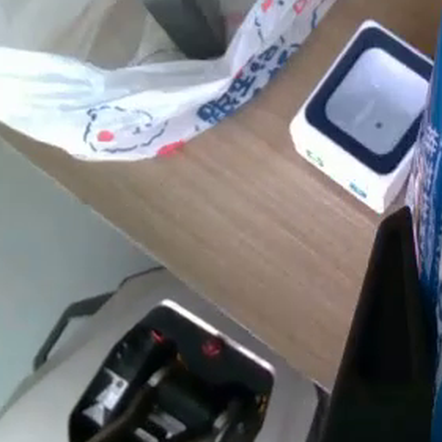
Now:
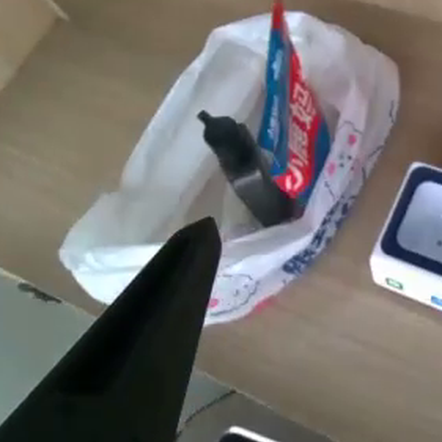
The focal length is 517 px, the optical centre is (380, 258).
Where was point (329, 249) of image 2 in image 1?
[257, 101]
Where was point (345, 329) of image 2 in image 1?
[256, 197]
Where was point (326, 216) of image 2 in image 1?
[258, 61]
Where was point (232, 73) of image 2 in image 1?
out of view
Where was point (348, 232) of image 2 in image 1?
[281, 86]
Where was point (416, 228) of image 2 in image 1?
[354, 101]
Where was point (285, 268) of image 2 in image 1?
[199, 113]
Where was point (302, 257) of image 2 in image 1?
[222, 104]
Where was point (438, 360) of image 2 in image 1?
[347, 252]
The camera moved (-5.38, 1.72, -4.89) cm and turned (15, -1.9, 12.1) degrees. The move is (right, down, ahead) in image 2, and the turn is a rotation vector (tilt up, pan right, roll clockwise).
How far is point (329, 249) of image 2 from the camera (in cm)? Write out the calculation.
Match in image 1: (257, 101)
Lens distortion: small
With the camera's turn undone = (257, 101) rotated by (-15, 1.9, -12.1) degrees = (264, 266)
Parallax in x = 264 - 329 = -65 px
Pixels from centre = 264 - 380 = -116 px
Depth = (focal length * move right - pixels from centre * move ahead) / parallax = (517 * (-5.38) - (-116) * (-4.89)) / (-65) = (-2781.46 - 567.24) / (-65) = -3348.7 / (-65) = 51.5 cm
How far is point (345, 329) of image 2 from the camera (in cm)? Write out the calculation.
Match in image 1: (256, 197)
Lens distortion: small
With the camera's turn undone = (256, 197) rotated by (-15, 1.9, -12.1) degrees = (277, 358)
Parallax in x = 277 - 345 = -68 px
Pixels from centre = 277 - 380 = -103 px
Depth = (focal length * move right - pixels from centre * move ahead) / parallax = (517 * (-5.38) - (-103) * (-4.89)) / (-68) = (-2781.46 - 503.67) / (-68) = -3285.13 / (-68) = 48.3 cm
